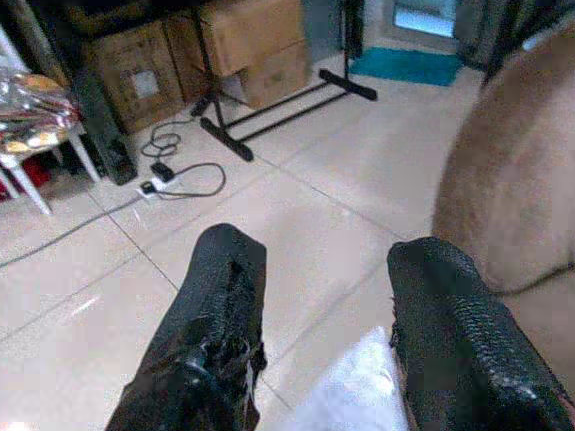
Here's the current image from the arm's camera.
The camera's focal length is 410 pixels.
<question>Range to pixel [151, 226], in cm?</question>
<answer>Somewhere near 128 cm.</answer>
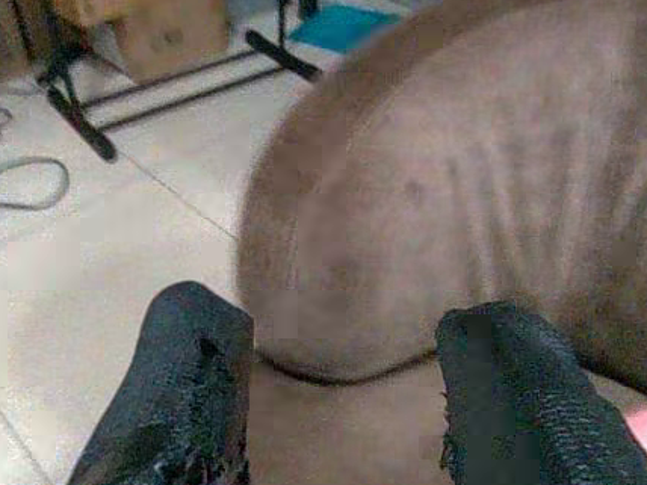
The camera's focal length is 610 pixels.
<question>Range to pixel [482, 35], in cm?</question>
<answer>Somewhere near 51 cm.</answer>
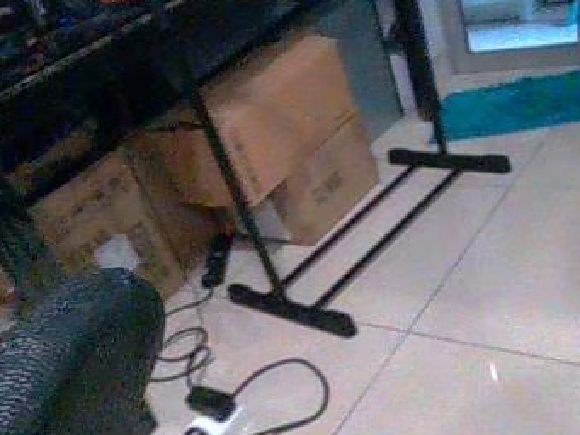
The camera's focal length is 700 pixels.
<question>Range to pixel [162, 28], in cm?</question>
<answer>Somewhere near 119 cm.</answer>
